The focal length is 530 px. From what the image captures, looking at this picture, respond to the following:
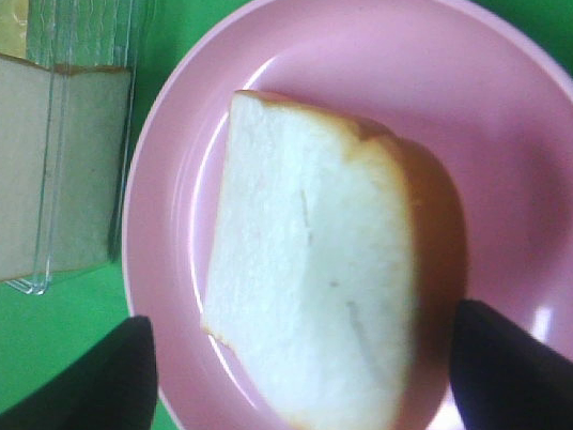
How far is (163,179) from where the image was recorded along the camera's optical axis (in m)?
0.248

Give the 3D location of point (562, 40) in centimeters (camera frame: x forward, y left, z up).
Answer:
(17.1, -8.8, 5.6)

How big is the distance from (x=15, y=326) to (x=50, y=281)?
12.7cm

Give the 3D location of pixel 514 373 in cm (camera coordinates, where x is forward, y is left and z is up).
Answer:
(9.0, -3.8, -2.7)

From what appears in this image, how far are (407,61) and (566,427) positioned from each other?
14.6cm

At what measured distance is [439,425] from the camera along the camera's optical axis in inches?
7.77

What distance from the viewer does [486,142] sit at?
18.0cm

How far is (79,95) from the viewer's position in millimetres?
251

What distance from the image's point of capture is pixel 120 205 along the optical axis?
0.953 feet

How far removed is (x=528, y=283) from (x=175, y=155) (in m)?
0.156

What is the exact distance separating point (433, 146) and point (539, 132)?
0.036 metres

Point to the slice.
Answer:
[314,292]

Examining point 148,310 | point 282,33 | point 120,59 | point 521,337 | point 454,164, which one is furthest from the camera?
point 120,59

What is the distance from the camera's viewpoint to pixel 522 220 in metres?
0.169

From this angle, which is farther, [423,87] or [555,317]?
[423,87]

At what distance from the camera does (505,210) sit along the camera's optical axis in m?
0.173

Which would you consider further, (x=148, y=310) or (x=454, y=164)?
(x=148, y=310)

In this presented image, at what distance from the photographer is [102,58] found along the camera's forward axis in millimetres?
288
